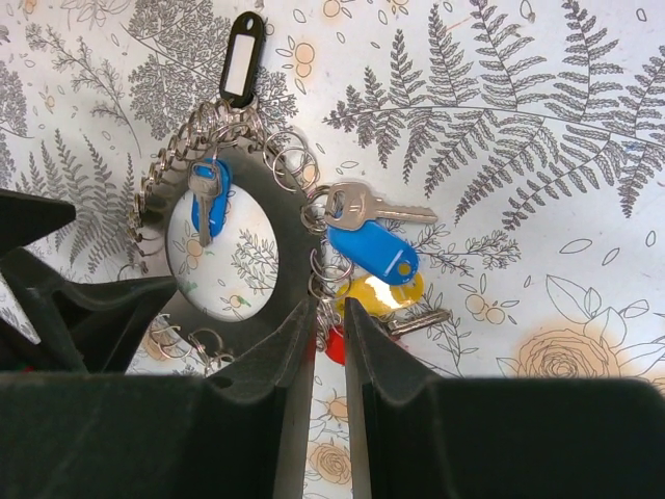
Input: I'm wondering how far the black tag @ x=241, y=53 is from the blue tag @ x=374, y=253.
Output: 12.9 centimetres
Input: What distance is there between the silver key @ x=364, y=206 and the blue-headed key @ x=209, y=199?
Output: 9.6 centimetres
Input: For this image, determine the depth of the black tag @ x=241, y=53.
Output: 21.8 centimetres
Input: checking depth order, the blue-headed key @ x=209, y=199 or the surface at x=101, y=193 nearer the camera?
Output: the blue-headed key @ x=209, y=199
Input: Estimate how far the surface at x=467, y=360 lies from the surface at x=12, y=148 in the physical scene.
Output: 36.1 centimetres
